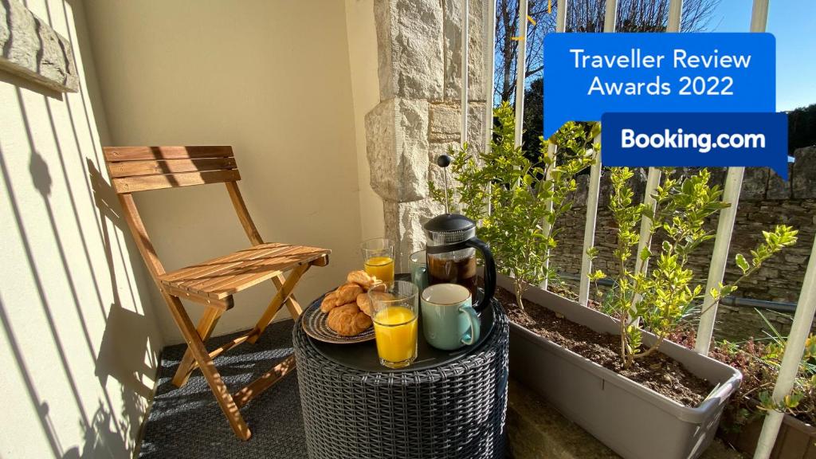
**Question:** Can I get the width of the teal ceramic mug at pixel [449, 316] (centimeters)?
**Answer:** 10.9cm

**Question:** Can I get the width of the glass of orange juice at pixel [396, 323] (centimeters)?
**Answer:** 6.7cm

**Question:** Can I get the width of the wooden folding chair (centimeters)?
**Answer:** 42.4cm

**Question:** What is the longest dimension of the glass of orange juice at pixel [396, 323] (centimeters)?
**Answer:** 13.7cm

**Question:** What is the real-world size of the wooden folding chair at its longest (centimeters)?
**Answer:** 74.2cm

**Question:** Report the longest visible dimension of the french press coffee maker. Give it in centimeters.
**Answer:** 28.3cm

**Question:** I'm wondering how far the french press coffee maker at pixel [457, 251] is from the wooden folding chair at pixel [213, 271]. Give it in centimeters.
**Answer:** 61.5cm

